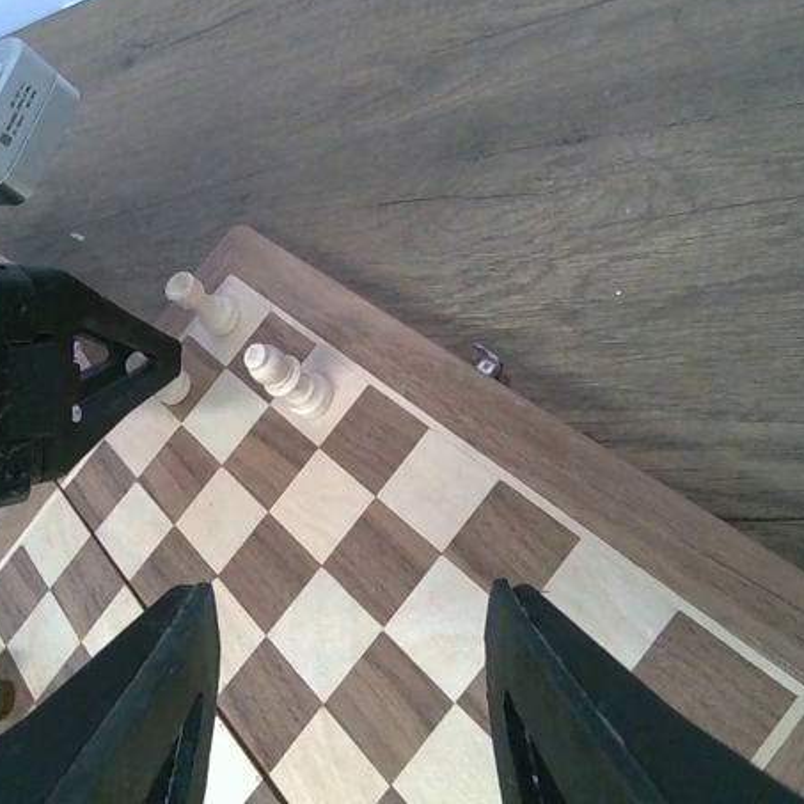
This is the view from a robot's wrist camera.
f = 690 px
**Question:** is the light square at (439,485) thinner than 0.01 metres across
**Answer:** no

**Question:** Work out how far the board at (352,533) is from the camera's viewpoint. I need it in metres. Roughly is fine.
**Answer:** approx. 0.23 metres

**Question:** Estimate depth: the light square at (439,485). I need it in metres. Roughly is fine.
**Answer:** approx. 0.23 metres

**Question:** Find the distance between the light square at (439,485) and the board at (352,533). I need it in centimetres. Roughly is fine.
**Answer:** approx. 3 centimetres

